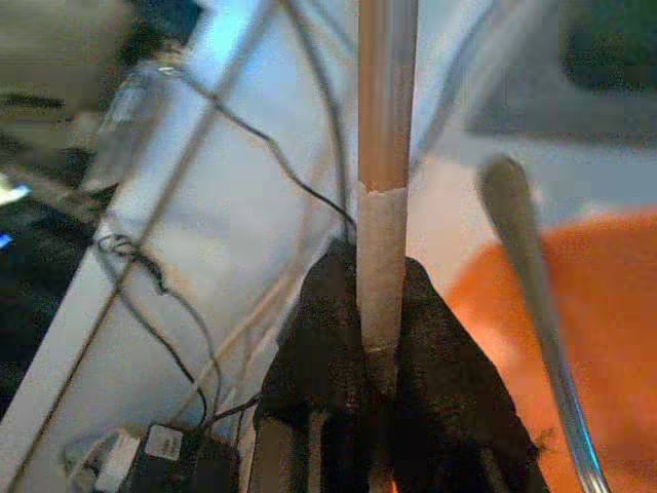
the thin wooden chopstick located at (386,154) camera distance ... 6.5 centimetres
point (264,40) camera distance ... 37.2 centimetres
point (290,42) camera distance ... 37.8 centimetres
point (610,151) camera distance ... 22.6 centimetres
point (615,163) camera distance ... 21.9 centimetres
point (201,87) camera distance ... 36.0 centimetres
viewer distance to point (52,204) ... 41.9 centimetres
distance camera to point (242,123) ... 39.3 centimetres
